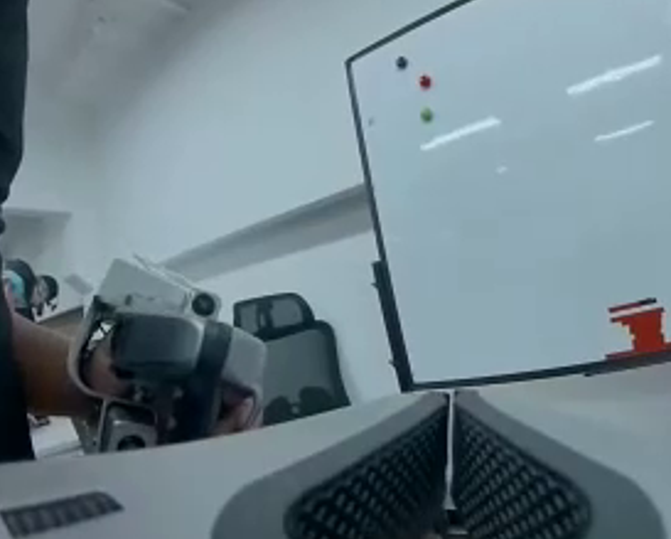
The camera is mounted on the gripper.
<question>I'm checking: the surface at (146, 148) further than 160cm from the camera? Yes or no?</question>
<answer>yes</answer>
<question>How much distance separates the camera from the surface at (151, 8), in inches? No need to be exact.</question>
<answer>approximately 85in</answer>
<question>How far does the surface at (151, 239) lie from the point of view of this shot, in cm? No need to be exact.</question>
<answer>approximately 250cm</answer>
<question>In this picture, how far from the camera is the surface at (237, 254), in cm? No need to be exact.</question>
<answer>approximately 207cm</answer>
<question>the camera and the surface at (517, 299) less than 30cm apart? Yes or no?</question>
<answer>no</answer>
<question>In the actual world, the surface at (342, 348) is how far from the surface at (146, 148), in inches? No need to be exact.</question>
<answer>approximately 78in</answer>
